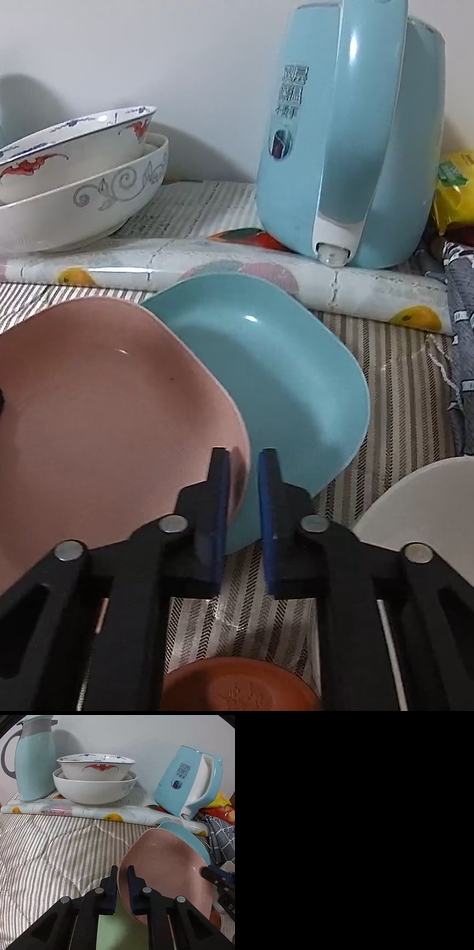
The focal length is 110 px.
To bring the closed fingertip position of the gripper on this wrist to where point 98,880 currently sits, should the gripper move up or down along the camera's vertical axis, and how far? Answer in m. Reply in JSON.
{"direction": "down", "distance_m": 0.023}

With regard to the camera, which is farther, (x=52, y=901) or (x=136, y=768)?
(x=136, y=768)

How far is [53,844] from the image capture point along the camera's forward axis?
0.168 meters

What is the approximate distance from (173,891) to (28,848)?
250mm

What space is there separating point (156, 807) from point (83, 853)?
0.229m

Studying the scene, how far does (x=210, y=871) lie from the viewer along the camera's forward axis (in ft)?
0.370

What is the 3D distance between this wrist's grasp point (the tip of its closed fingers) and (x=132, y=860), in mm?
17

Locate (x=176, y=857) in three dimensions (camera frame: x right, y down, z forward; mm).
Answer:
(93, 39, 156)

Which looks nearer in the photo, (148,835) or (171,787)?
(148,835)

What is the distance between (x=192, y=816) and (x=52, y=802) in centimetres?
36.2

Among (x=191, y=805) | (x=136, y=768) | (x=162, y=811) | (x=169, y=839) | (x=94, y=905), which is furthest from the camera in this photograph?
(x=136, y=768)

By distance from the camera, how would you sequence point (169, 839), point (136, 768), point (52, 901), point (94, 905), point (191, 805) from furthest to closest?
point (136, 768), point (191, 805), point (169, 839), point (52, 901), point (94, 905)

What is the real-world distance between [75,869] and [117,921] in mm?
96

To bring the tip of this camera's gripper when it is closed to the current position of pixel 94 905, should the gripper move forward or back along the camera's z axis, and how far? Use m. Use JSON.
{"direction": "back", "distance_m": 0.068}

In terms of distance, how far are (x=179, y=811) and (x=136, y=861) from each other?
0.198 metres

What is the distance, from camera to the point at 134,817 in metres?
0.214

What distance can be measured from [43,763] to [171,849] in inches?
12.95

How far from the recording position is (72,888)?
131 mm

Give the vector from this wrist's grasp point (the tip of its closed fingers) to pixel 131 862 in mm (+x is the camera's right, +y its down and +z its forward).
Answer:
(11, -9, 0)

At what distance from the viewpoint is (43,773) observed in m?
0.200

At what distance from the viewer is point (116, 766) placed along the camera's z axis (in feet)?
0.552

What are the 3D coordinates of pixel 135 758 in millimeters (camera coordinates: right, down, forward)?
(52, -232, 290)

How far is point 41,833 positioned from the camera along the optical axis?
0.582ft

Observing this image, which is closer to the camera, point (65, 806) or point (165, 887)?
point (165, 887)

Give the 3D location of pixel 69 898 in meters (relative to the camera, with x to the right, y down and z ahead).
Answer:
(-0.035, 0.047, 0.065)

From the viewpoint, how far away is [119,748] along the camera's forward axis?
263 mm

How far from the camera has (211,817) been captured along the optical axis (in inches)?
8.97
